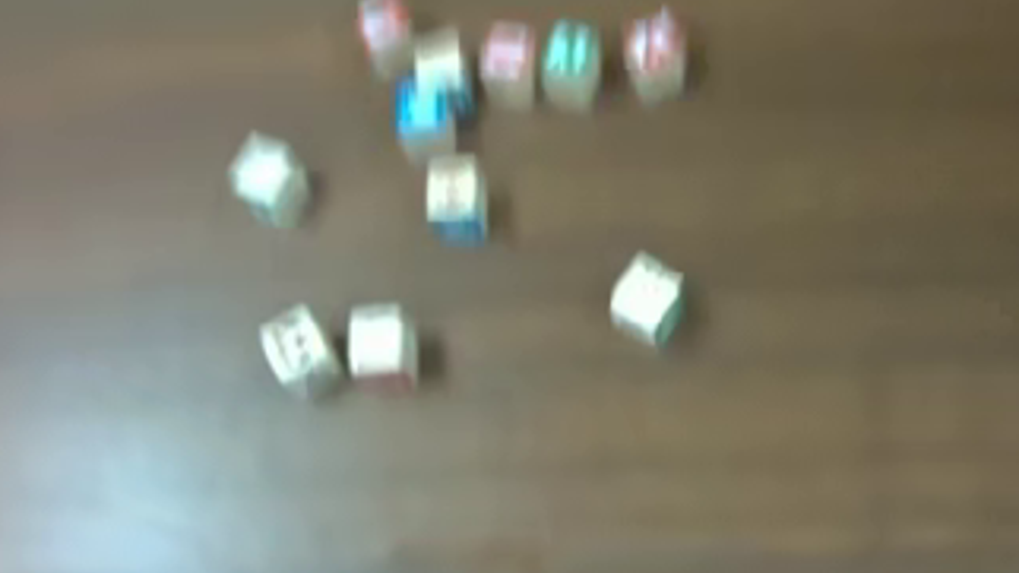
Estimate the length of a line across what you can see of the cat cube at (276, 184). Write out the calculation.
Real span ≈ 5.1 cm
Edge pixels: (241, 149), (301, 209)
Span in the image = √((301 − 241)² + (209 − 149)²) = 85 px
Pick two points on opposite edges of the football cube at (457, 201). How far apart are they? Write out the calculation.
Real span ≈ 5.1 cm
Edge pixels: (457, 156), (457, 242)
Span in the image = 242 − 156 = 86 px
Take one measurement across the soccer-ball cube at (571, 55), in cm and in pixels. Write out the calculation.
Real span ≈ 5.4 cm
Edge pixels: (571, 23), (571, 109)
Span in the image = 109 − 23 = 86 px
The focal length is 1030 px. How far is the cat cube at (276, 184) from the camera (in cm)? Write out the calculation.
Depth = focal length × real span ÷ span in the image = 1030 × 5.1 ÷ 85 = 61.8 cm
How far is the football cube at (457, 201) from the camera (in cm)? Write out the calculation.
Depth = focal length × real span ÷ span in the image = 1030 × 5.1 ÷ 86 = 61.1 cm
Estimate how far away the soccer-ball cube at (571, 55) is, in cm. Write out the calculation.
Depth = focal length × real span ÷ span in the image = 1030 × 5.4 ÷ 86 = 64.7 cm
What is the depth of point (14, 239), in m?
0.66
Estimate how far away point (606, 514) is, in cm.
54.7
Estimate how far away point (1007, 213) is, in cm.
60.5
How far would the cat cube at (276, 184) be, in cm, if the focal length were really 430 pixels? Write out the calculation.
Depth = focal length × real span ÷ span in the image = 430 × 5.1 ÷ 85 = 25.8 cm
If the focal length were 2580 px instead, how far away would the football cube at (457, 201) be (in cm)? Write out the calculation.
Depth = focal length × real span ÷ span in the image = 2580 × 5.1 ÷ 86 = 153.0 cm
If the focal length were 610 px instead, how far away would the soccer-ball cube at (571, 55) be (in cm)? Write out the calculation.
Depth = focal length × real span ÷ span in the image = 610 × 5.4 ÷ 86 = 38.3 cm
